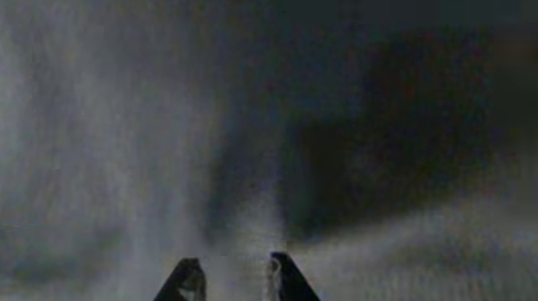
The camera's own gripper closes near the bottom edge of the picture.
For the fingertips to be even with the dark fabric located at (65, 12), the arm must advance 2.3 centimetres.
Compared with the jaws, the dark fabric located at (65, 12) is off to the left.
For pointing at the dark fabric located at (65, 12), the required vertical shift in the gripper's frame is up.
